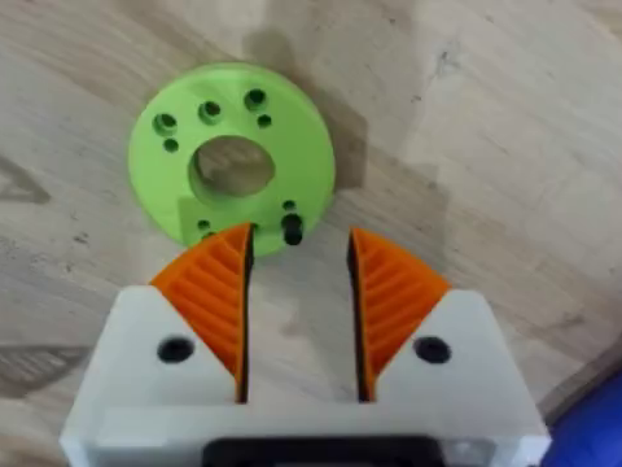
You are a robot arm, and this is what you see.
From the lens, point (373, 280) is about 142mm away.
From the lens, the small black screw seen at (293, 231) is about 211mm away.
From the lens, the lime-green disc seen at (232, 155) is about 215mm away.
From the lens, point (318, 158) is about 199mm away.
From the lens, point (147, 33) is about 186mm away.
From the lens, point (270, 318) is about 269mm away.
